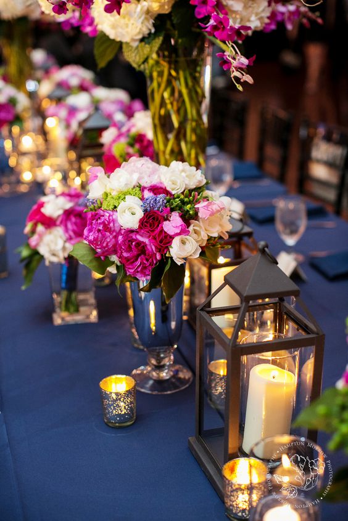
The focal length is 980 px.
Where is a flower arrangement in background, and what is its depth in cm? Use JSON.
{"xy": [152, 222], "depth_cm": 152.1}
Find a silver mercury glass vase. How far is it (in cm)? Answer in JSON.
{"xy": [158, 340], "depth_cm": 165.5}
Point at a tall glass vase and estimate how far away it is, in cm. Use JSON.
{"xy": [179, 100], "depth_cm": 195.1}
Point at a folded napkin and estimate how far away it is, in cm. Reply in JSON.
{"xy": [270, 212], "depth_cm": 257.0}
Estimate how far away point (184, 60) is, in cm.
190.7
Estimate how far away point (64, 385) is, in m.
1.712
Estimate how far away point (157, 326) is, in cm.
164.0
